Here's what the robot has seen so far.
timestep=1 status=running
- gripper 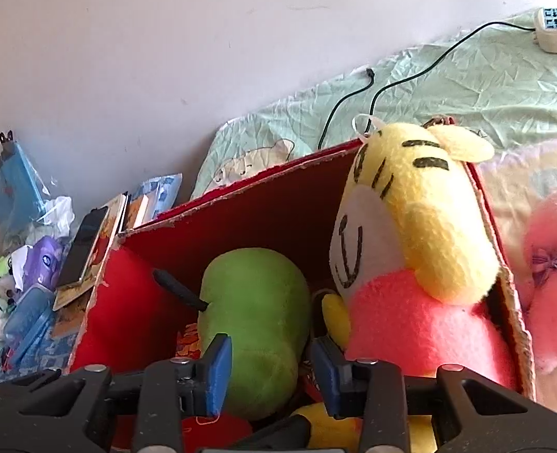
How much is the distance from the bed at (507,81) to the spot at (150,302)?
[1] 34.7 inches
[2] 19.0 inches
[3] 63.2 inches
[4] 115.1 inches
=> [2]
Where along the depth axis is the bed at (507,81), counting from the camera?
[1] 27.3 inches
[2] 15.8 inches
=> [2]
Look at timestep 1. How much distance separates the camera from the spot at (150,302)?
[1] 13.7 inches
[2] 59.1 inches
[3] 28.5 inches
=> [1]
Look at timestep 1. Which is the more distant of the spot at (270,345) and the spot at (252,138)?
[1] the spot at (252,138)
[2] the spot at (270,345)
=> [1]
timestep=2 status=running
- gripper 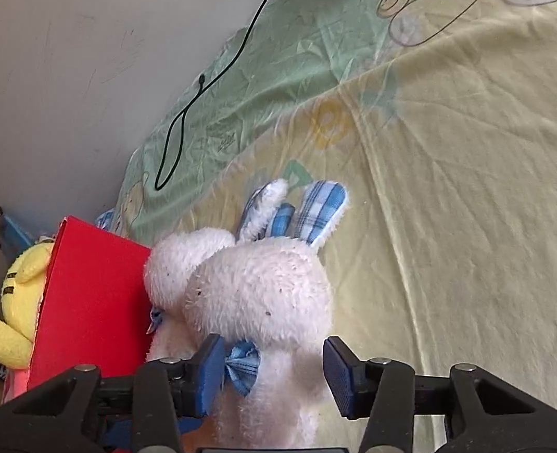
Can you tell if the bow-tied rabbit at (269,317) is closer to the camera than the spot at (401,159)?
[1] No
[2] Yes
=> [2]
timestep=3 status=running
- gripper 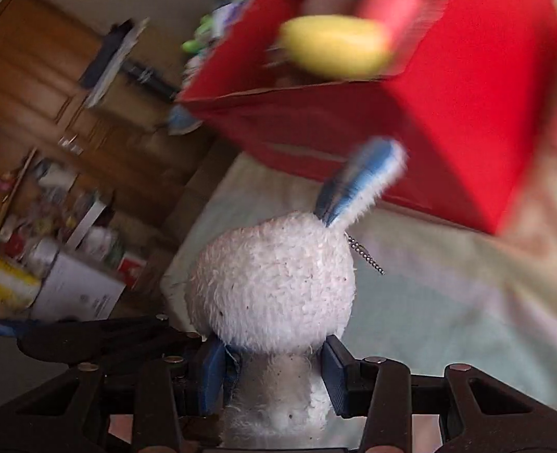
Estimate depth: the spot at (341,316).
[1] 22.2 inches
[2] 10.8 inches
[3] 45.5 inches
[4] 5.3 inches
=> [4]
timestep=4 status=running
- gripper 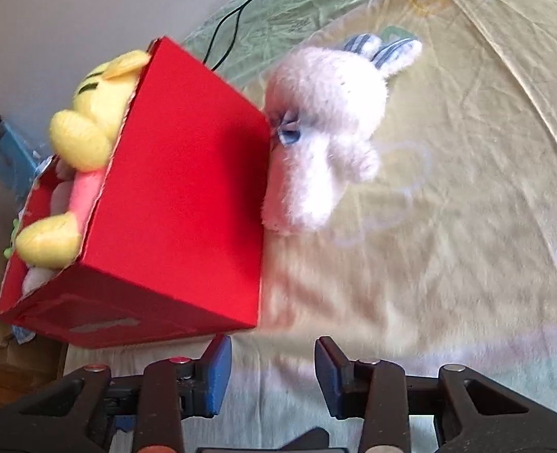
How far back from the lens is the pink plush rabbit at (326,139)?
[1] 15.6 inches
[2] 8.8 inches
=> [2]
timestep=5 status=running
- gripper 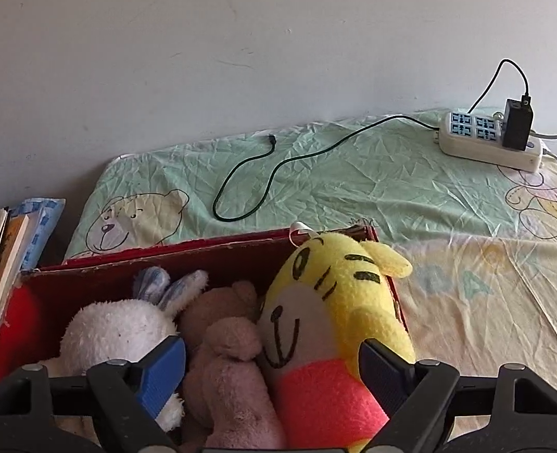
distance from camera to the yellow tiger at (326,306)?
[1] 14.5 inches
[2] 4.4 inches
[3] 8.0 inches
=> [3]
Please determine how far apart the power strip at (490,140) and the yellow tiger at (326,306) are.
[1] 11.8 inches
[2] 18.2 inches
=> [2]
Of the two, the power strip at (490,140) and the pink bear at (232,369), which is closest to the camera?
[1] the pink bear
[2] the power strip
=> [1]
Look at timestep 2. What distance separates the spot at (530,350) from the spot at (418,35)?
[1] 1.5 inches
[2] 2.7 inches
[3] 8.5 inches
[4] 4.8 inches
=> [3]
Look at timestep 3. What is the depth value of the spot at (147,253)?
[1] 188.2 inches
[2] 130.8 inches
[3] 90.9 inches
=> [3]
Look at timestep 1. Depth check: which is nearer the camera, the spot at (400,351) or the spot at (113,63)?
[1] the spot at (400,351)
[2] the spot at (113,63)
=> [1]
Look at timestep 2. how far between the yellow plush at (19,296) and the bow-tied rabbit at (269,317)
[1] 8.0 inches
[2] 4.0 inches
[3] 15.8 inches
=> [1]
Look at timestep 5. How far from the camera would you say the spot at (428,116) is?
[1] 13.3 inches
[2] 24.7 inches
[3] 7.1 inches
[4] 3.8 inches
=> [2]
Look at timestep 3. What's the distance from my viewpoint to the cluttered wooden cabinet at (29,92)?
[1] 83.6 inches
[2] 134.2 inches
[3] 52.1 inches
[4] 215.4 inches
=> [1]
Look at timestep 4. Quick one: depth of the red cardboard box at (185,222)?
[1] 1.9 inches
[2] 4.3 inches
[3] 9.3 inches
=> [3]
